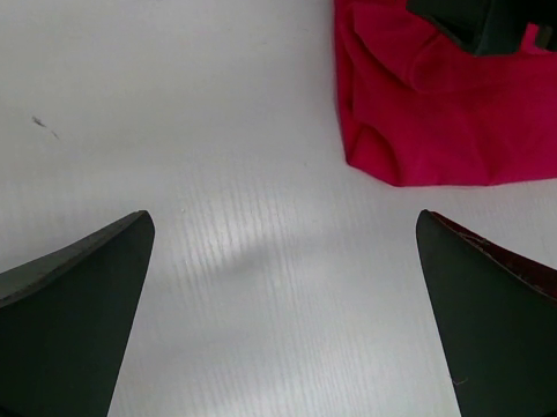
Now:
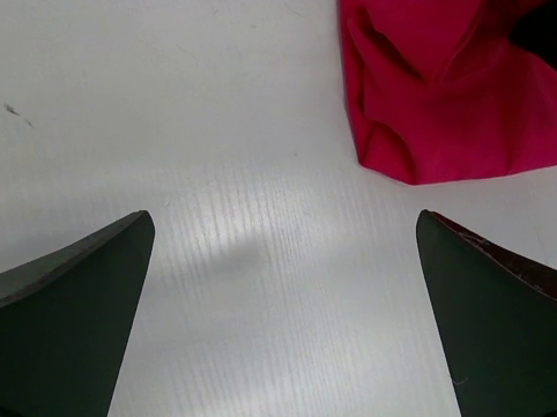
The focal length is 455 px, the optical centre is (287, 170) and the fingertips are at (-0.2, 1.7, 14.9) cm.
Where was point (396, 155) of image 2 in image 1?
[382, 156]
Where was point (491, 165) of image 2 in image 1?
[474, 174]
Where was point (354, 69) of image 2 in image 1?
[344, 72]
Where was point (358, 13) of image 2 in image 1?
[348, 16]
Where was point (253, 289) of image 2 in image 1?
[264, 293]
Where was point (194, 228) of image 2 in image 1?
[208, 234]
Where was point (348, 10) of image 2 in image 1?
[340, 15]
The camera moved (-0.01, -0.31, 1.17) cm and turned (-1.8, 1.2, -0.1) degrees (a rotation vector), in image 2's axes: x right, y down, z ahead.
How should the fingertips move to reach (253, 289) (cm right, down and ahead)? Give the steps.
In image 1: (264, 293)
Lens distortion: small
With the camera's turn undone = (264, 293) rotated by (1.8, -1.2, 0.1) degrees = (254, 278)
Shift in y = 278 - 289 = -11 px
Pixels from centre = 278 - 170 = 108 px
Depth = (focal length * move down - pixels from centre * move ahead) / shift = (455 * (-0.31) - 108 * 1.17) / (-11) = (-141.05 - 126.36) / (-11) = -267.41 / (-11) = 24.3 cm
Right of the camera = (x - centre x) * depth / focal length = (253 - 287) * 24.3 / 455 = -1.8 cm
Down from the camera = (y - centre y) * depth / focal length = (289 - 170) * 24.3 / 455 = 6.4 cm
From the fingertips = (right, down, depth) - fingertips = (-1.8, 6.4, 24.3) - (-0.2, 1.7, 14.9) = (-1.6, 4.7, 9.4) cm
Is that point where the fingertips would close? no
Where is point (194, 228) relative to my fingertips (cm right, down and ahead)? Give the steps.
In image 1: (208, 234)
Lens distortion: small
With the camera's turn undone = (208, 234) rotated by (1.8, -1.2, 0.1) degrees = (198, 220)
Shift in y = 220 - 228 = -8 px, too small to triangulate
Depth: about 23.4 cm
Right of the camera = (x - centre x) * depth / focal length = (194 - 287) * 23.4 / 455 = -4.8 cm
Down from the camera = (y - centre y) * depth / focal length = (228 - 170) * 23.4 / 455 = 3.0 cm
From the fingertips = (right, down, depth) - fingertips = (-4.8, 3.0, 23.4) - (-0.2, 1.7, 14.9) = (-4.6, 1.3, 8.5) cm
Is that point where the fingertips would close? no
